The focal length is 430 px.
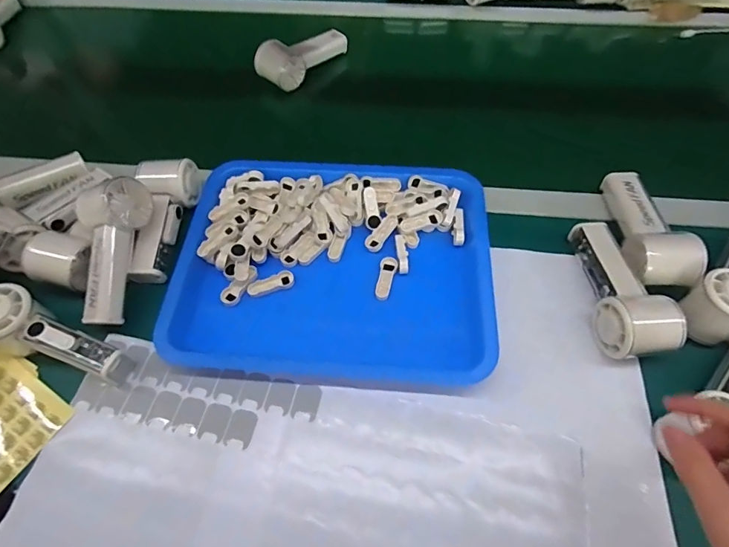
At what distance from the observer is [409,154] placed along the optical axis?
732 millimetres

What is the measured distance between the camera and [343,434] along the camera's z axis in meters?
0.395

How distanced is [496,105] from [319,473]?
0.637 meters

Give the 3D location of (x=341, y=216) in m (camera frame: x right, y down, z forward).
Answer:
(-0.026, -0.064, 0.482)

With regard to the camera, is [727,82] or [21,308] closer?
[21,308]

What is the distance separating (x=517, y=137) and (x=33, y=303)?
713 mm

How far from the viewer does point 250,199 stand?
0.510m

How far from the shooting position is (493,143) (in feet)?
2.404

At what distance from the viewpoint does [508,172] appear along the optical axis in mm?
732

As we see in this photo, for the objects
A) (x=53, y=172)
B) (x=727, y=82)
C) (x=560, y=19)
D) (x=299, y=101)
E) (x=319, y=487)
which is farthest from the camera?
(x=727, y=82)

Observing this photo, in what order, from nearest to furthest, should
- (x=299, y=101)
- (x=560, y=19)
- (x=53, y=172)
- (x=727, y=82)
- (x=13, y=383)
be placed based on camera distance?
(x=13, y=383), (x=53, y=172), (x=299, y=101), (x=560, y=19), (x=727, y=82)

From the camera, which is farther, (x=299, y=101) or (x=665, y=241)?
(x=299, y=101)

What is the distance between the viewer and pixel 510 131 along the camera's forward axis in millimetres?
731

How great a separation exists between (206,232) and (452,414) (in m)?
0.325

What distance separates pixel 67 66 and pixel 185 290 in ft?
3.115

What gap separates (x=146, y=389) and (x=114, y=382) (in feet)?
0.106

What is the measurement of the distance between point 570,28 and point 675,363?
0.678m

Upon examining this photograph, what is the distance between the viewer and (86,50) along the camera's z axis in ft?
3.469

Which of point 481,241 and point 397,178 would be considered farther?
point 397,178

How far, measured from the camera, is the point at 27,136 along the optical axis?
109.0 cm

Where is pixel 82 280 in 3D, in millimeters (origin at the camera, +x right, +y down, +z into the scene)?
(-298, 7, 451)

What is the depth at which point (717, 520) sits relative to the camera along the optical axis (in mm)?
247

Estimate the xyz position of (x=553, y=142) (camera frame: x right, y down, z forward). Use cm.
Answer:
(31.6, -22.0, 71.8)
